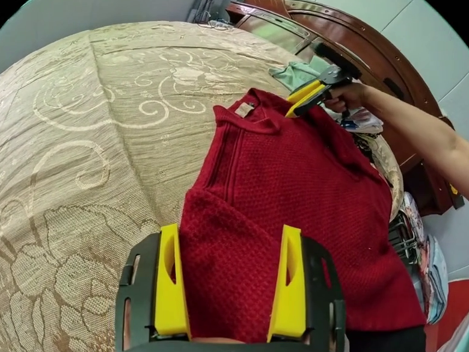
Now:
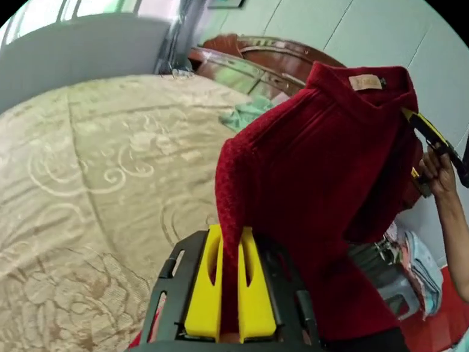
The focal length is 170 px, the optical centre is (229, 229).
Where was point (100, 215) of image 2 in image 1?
[135, 159]
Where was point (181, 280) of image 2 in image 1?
moved
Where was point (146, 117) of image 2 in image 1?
[189, 54]
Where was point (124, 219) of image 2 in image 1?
[172, 167]
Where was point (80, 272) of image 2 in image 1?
[100, 245]
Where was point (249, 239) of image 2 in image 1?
moved
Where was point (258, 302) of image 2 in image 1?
moved
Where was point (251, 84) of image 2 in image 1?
[301, 45]
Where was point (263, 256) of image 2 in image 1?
moved
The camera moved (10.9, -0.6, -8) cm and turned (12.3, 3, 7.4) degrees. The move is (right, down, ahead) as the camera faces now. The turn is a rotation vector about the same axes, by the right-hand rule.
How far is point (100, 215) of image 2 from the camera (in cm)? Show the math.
In image 1: (135, 159)
Lens distortion: too large to triangulate
Depth ≈ 27.6 cm
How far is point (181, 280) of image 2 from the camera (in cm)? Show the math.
In image 1: it moved, so can't triangulate
Depth ≈ 7.9 cm
